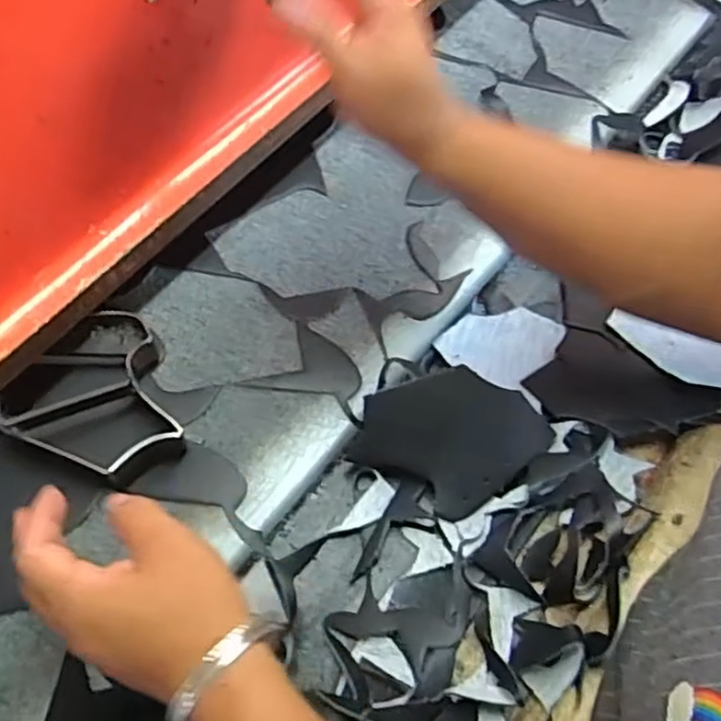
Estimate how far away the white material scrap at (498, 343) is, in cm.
55.3
